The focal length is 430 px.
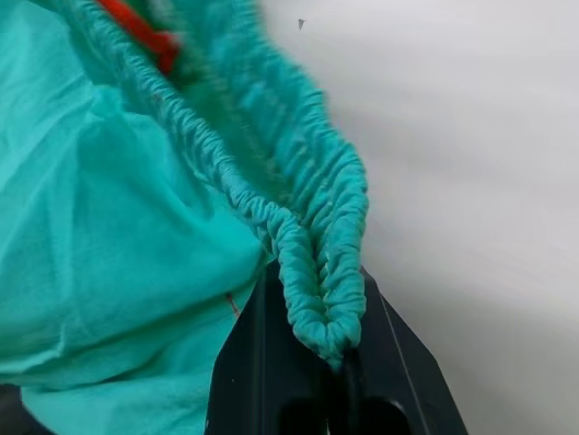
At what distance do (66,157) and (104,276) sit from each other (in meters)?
0.036

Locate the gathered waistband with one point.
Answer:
(299, 216)

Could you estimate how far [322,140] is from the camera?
0.089 m

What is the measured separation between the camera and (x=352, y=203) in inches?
3.02

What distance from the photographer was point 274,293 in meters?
0.068

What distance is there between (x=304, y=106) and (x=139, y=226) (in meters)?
0.051

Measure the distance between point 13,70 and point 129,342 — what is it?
0.351 feet

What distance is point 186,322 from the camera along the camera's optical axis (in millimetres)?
106

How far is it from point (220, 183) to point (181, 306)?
0.032 meters

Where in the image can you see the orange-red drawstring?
[126,12]

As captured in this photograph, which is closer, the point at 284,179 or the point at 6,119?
the point at 284,179

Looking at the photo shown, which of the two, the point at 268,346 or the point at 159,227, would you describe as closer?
the point at 268,346

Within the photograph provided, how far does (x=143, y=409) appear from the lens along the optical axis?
0.320ft

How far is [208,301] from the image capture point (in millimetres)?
105

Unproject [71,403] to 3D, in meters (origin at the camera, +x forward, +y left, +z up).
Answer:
(0.105, 0.055, -0.047)

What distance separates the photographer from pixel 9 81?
0.143m

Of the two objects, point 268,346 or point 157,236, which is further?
point 157,236

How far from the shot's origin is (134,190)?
114 mm

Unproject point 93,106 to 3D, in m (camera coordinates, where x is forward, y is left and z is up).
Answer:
(0.123, 0.057, 0.032)
